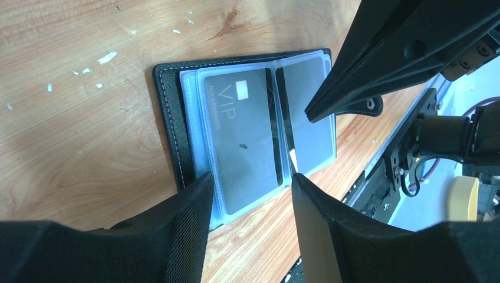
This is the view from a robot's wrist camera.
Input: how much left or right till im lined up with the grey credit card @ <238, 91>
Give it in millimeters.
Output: 10 millimetres to the left.
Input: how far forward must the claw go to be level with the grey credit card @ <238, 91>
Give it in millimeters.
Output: 42 millimetres.
